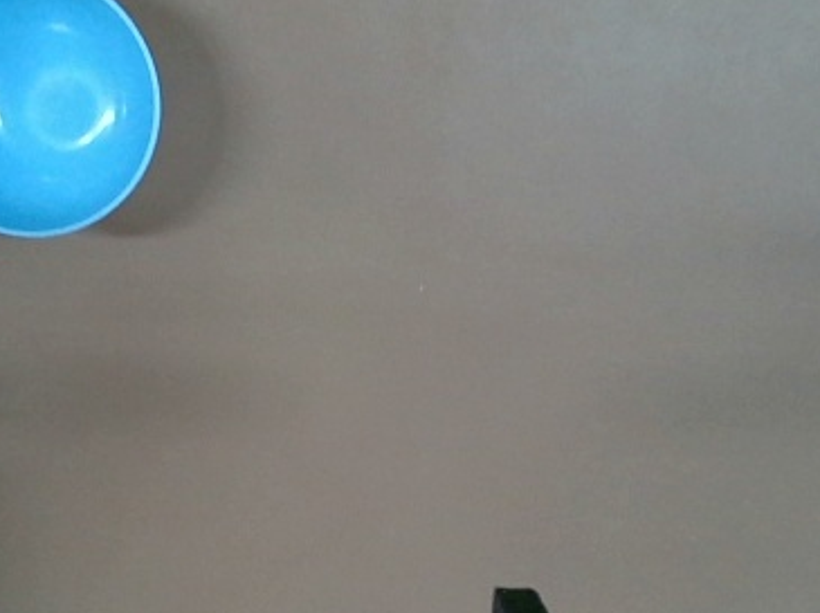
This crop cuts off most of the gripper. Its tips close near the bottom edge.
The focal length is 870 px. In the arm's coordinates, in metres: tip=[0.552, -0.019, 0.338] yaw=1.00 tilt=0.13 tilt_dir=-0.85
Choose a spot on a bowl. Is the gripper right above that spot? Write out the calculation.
Bowl: at (25, 77)
Where the gripper would land: (296, 262)
Error right in the picture ≈ -0.146 m
Error up in the picture ≈ 0.107 m
Picture right, in the arm's axes = (cos(yaw), sin(yaw)) = (cos(1.00), sin(1.00)) = (0.540, 0.841)
Picture up, in the arm's axes = (-sin(yaw), cos(yaw)) = (-0.841, 0.540)
Move = error right × picture right + error up × picture up = -0.146 × (0.540, 0.841) + 0.107 × (-0.841, 0.540) = (-0.169, -0.065) m
Goal = tip + move = (0.552, -0.019) + (-0.169, -0.065) = (0.383, -0.084) m
Length of the move = √((-0.169)² + (-0.065)²) = 0.181 m
Lined up (within 0.02 m)? 0.181 ≥ 0.02, so no
